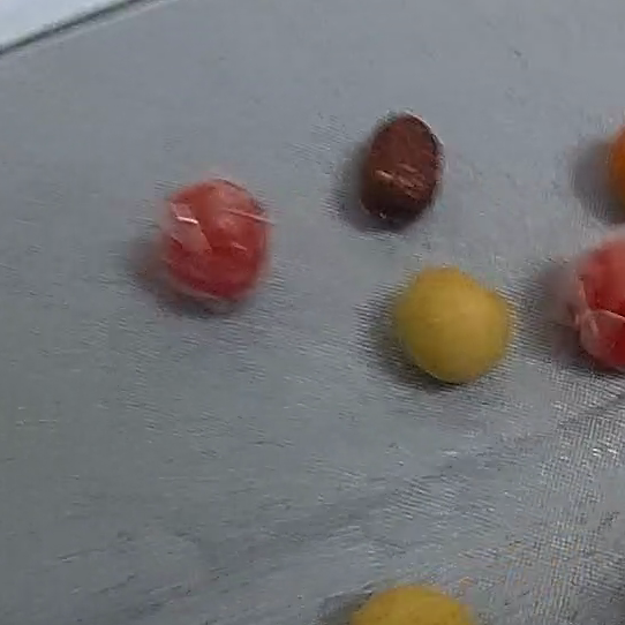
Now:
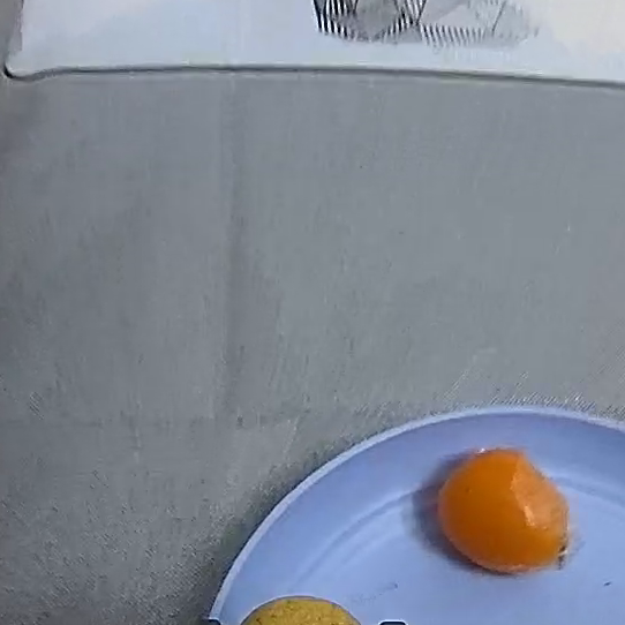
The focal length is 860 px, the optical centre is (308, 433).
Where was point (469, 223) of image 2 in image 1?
out of view
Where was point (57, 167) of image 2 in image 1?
out of view
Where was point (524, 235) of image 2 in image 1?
out of view
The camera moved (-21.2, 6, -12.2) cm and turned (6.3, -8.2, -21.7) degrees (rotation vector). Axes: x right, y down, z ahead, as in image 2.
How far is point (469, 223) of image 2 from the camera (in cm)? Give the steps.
Match in image 1: out of view, so can't triangulate
Depth by eye ~ 35.3 cm
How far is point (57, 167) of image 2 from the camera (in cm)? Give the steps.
Match in image 1: out of view, so can't triangulate
Depth by eye ~ 35.8 cm
